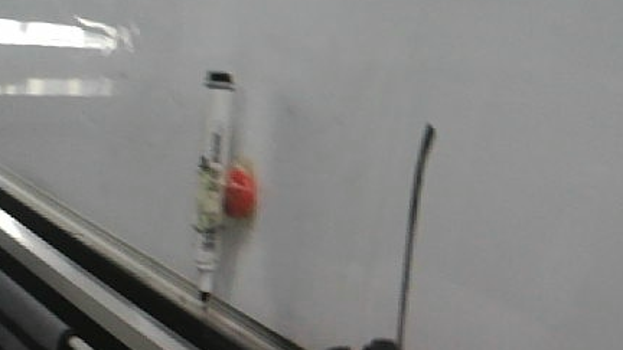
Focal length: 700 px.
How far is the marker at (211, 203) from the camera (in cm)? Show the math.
Actual span ~ 13.8 cm
Endpoints: (206, 299), (219, 73)
Span in the image = sqrt((219 - 206)**2 + (299 - 73)**2) = 226 px
Distance from the camera = focal length * actual span / span in the image = 700 * 13.8 / 226 = 42.7 cm
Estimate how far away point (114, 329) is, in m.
0.532
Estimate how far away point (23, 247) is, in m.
0.630
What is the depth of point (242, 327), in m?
0.425
